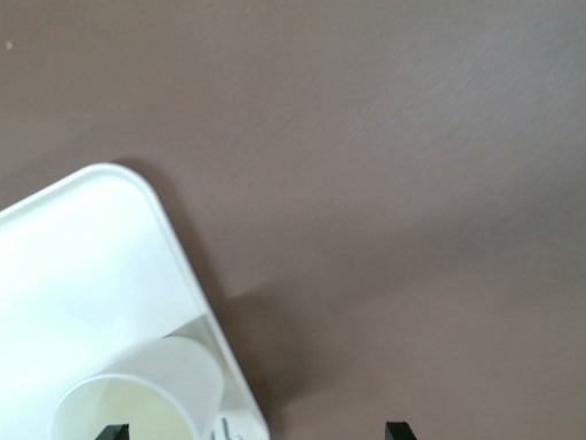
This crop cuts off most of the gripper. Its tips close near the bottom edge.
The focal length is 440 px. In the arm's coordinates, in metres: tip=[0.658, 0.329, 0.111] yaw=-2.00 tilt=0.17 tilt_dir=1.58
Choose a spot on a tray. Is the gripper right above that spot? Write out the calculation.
Tray: at (74, 277)
Spot straight below the gripper: (294, 334)
Offset right in the picture ~ -0.135 m
Offset up in the picture ~ 0.036 m
Picture right, in the arm's axes = (cos(yaw), sin(yaw)) = (cos(-2.00), sin(-2.00)) = (-0.416, -0.909)
Picture up, in the arm's axes = (-sin(yaw), cos(yaw)) = (0.909, -0.416)
Move = offset right * picture right + offset up * picture up = -0.135 * (-0.416, -0.909) + 0.036 * (0.909, -0.416) = (0.089, 0.108) m
Goal = tip + move = (0.658, 0.329) + (0.089, 0.108) = (0.747, 0.437) m
Length of the move = sqrt(0.089**2 + 0.108**2) = 0.140 m
Lined up (within 0.02 m)? 0.140 >= 0.02, so no
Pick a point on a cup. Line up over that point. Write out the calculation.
Cup: at (163, 391)
Spot straight below the gripper: (294, 334)
Offset right in the picture ~ -0.049 m
Offset up in the picture ~ -0.001 m
Picture right, in the arm's axes = (cos(yaw), sin(yaw)) = (cos(-2.00), sin(-2.00)) = (-0.416, -0.909)
Picture up, in the arm's axes = (-sin(yaw), cos(yaw)) = (0.909, -0.416)
Move = offset right * picture right + offset up * picture up = -0.049 * (-0.416, -0.909) + (-0.001) * (0.909, -0.416) = (0.019, 0.045) m
Goal = tip + move = (0.658, 0.329) + (0.019, 0.045) = (0.677, 0.374) m
Length of the move = sqrt(0.019**2 + 0.045**2) = 0.049 m
Lined up before the move (within 0.02 m)? 0.049 >= 0.02, so no
